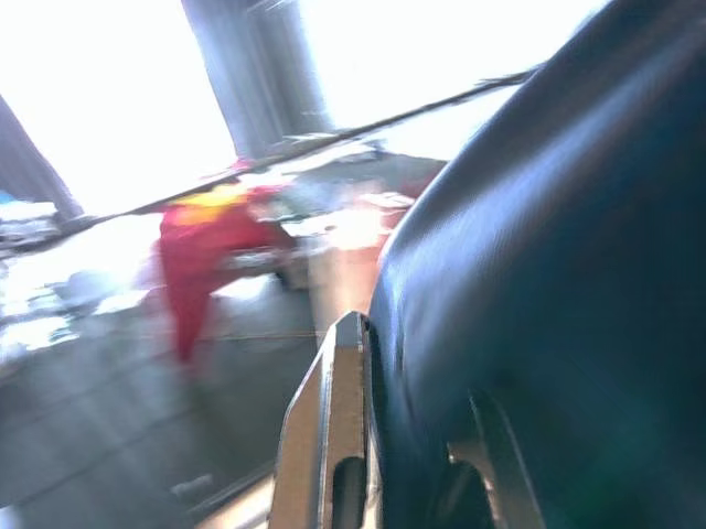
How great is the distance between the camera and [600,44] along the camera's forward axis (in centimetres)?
8.2

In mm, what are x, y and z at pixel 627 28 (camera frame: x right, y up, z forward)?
(48, 42, 80)

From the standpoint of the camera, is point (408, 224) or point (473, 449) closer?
point (473, 449)

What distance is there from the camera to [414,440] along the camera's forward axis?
7.7cm

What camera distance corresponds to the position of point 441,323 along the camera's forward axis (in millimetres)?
78

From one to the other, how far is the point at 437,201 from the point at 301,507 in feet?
0.218

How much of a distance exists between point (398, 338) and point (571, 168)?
4.2 cm

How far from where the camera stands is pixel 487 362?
0.073 metres

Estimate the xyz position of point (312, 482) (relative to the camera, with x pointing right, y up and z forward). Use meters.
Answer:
(-0.006, -0.031, 0.064)

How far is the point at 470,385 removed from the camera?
0.244 feet

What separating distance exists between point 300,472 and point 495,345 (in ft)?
0.117

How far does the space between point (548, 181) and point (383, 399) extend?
4.8 centimetres

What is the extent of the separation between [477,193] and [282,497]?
0.208ft

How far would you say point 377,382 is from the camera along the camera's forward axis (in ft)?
0.282

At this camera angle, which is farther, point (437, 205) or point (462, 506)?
point (437, 205)

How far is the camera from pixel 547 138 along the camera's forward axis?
3.22 inches

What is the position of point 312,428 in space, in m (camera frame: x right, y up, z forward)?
(-0.007, -0.026, 0.070)

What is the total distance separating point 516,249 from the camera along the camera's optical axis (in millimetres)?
76

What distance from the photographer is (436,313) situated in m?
0.080

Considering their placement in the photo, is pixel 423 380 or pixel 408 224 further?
pixel 408 224
